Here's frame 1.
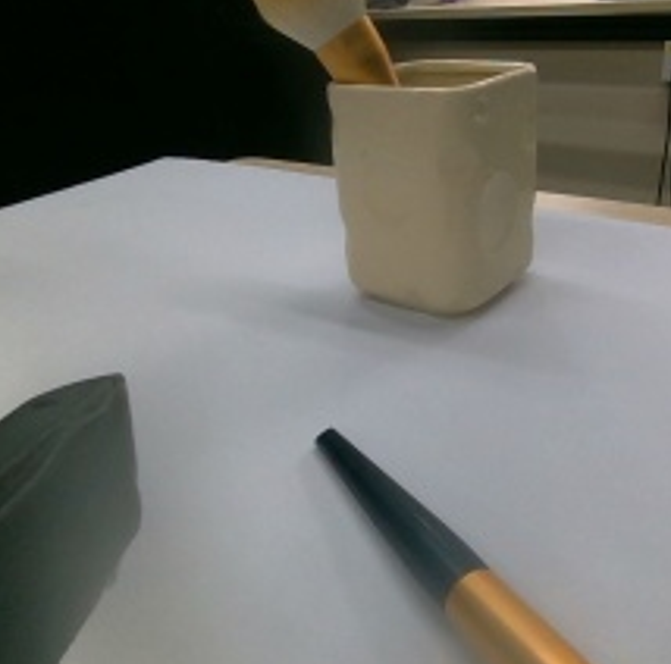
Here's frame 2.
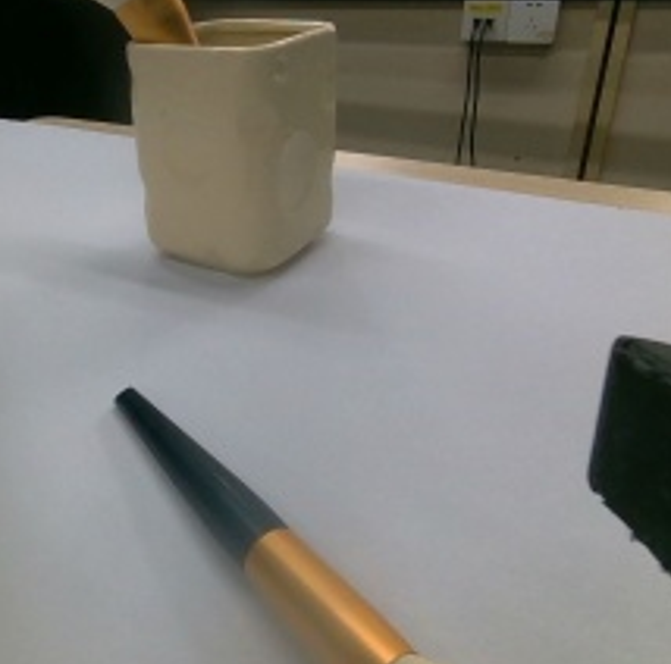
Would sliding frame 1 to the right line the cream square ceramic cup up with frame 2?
no
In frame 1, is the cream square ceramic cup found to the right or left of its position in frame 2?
right
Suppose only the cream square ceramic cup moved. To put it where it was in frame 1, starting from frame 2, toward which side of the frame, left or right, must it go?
right
